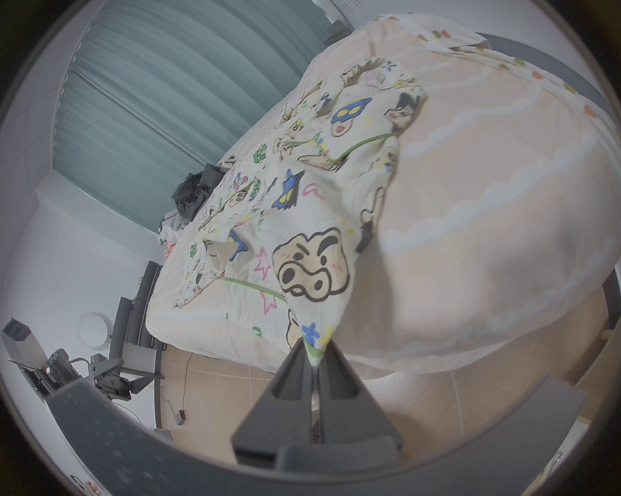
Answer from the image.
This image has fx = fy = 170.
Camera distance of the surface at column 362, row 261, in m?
0.116m.
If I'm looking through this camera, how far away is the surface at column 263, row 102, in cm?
116.3cm.
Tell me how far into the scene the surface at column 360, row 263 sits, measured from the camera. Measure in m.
0.116m.
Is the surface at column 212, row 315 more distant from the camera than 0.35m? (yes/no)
No.
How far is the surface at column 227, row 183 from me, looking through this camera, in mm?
459mm.
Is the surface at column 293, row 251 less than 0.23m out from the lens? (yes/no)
Yes.
